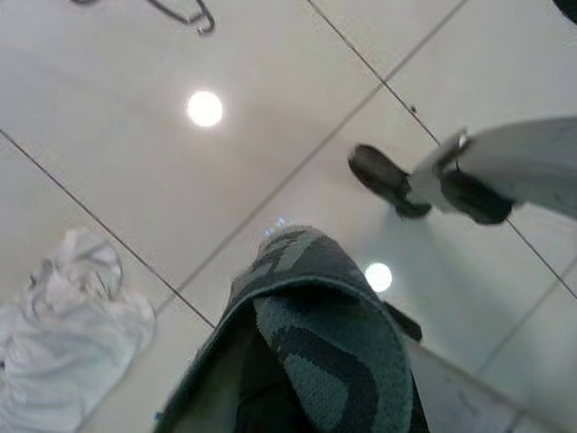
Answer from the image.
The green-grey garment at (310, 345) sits 0.07 metres from the camera.
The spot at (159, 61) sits 0.67 metres from the camera.
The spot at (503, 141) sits 0.41 metres from the camera.
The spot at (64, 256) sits 0.64 metres from the camera.
